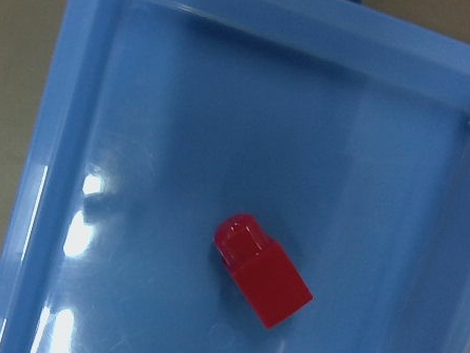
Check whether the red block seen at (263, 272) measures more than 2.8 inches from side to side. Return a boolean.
False

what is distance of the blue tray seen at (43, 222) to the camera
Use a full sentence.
The distance from the camera to the blue tray seen at (43, 222) is 9.7 inches.

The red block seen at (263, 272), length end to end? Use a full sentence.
Lengthwise, the red block seen at (263, 272) comes in at around 2.3 inches.

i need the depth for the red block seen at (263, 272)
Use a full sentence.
The red block seen at (263, 272) appears at a camera distance of 9.8 inches.

